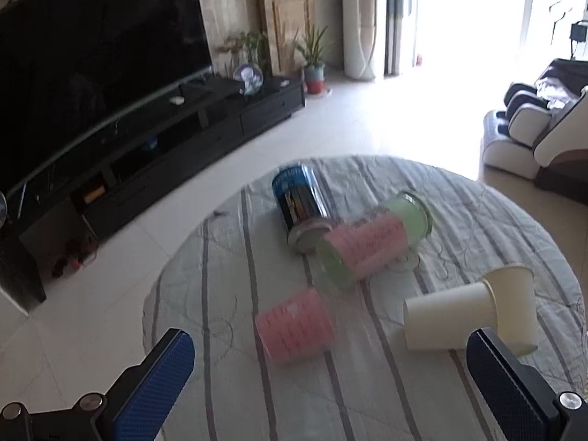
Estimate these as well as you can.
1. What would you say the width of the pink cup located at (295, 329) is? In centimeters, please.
6.6 cm
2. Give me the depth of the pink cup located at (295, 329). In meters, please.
0.290 m
